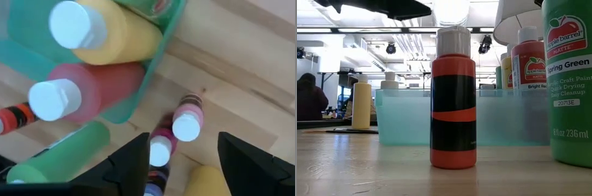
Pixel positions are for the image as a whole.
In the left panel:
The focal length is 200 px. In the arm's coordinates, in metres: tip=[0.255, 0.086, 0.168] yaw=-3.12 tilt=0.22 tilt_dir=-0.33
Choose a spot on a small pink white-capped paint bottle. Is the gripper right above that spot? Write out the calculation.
Small pink white-capped paint bottle: pixel (187, 123)
Where the gripper would land: (203, 86)
Gap right in the image ≈ -0.010 m
Gap up in the image ≈ -0.018 m
Image right, in the arm's axes = (cos(yaw), sin(yaw)) = (cos(-3.12), sin(-3.12)) = (-1.000, -0.022)
Image up, in the arm's axes = (-sin(yaw), cos(yaw)) = (0.022, -1.000)
Move = gap right * image right + gap up * image up = -0.010 * (-1.000, -0.022) + (-0.018) * (0.022, -1.000) = (0.010, 0.018) m
Target = tip + move = (0.255, 0.086) + (0.010, 0.018) = (0.265, 0.104) m
Length of the move = sqrt(0.010^2 + 0.018^2) = 0.021 m
Lined up (within 0.02 m)? 0.021 >= 0.02, so no
